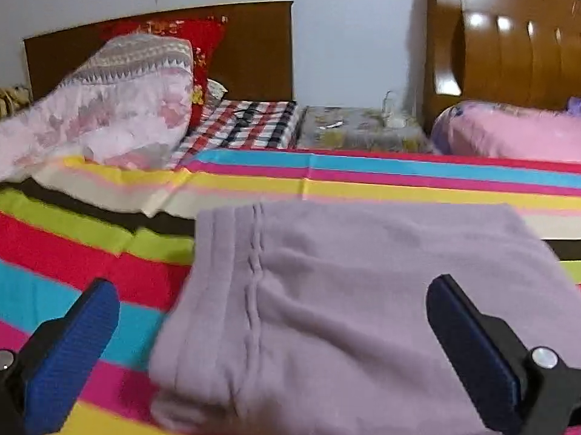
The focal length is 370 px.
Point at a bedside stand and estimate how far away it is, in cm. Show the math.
Position in the image: (328, 129)
Edge pixels: (301, 127), (423, 132)
Apparent size = √((423 - 301)² + (132 - 127)²) = 122 px
True size ≈ 46.1 cm
Distance = focal length × true size / apparent size = 370 × 46.1 / 122 = 139.8 cm
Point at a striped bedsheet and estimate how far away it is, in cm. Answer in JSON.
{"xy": [19, 254], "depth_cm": 32.8}
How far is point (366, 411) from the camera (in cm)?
14.6
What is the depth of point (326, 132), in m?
1.335
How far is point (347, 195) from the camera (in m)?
0.471
